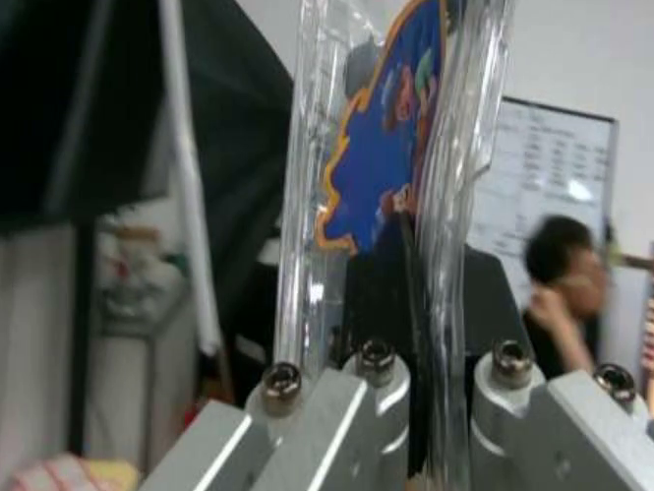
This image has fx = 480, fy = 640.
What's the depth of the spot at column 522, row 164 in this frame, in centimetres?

About 265.4 cm

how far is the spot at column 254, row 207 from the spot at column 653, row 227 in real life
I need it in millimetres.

About 2537 mm

